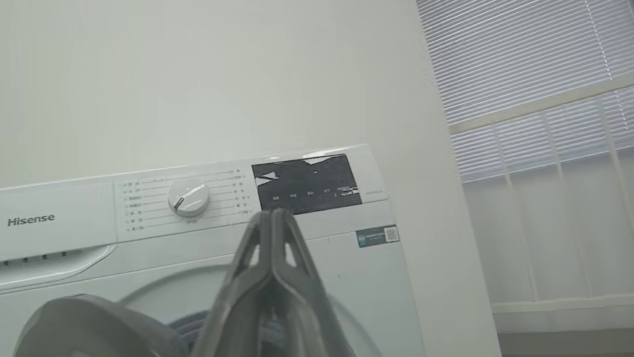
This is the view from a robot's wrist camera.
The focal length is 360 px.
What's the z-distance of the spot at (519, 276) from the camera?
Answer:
1.79 metres or so.
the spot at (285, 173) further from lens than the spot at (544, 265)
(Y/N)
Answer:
N
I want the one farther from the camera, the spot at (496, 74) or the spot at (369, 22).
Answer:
The spot at (496, 74), by depth.
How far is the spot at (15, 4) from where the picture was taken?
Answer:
I'd estimate 0.93 metres.
